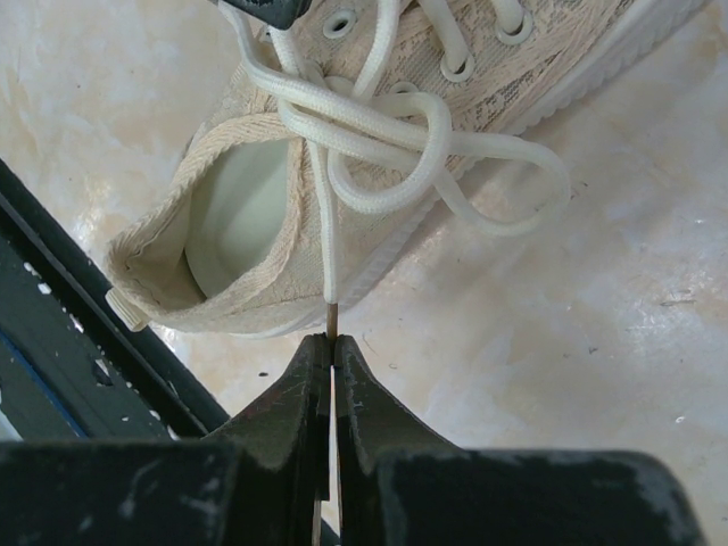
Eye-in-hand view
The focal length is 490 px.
[request] How far from the camera would you say point (708,383) is, in centimetres? Roughly is fine. Don't use digits.
[reply] Seventeen centimetres.
[request] How far back is point (187,236) relative to point (261,266), as seen by the camera, in centimetres? Roughly is fine. Don't use digits.
[reply] Four centimetres.
[request] So how far away from us is point (629,237) in this picture, in centimetres? Roughly is fine. Don't use digits.
[reply] Seventeen centimetres.
